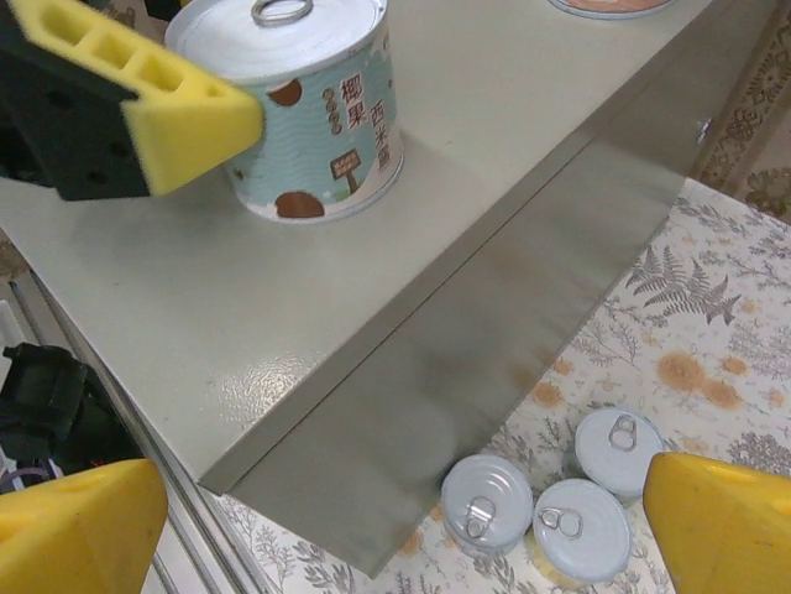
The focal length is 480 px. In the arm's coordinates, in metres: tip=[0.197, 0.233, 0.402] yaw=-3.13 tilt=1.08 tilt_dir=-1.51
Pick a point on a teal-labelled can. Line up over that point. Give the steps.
Teal-labelled can: at (315, 118)
Going straight down, the gripper lands at: (419, 525)
Error right in the picture: about -0.026 m
Error up in the picture: about 0.112 m
Picture right, in the arm's axes = (cos(yaw), sin(yaw)) = (cos(-3.13), sin(-3.13)) = (-1.000, -0.012)
Picture up, in the arm's axes = (-sin(yaw), cos(yaw)) = (0.012, -1.000)
Move = error right * picture right + error up * picture up = -0.026 * (-1.000, -0.012) + 0.112 * (0.012, -1.000) = (0.027, -0.112) m
Target = tip + move = (0.197, 0.233) + (0.027, -0.112) = (0.224, 0.121) m
Distance to move = sqrt(0.027^2 + (-0.112)^2) = 0.115 m
Lined up to begin with (within 0.02 m)? 0.115 >= 0.02, so no
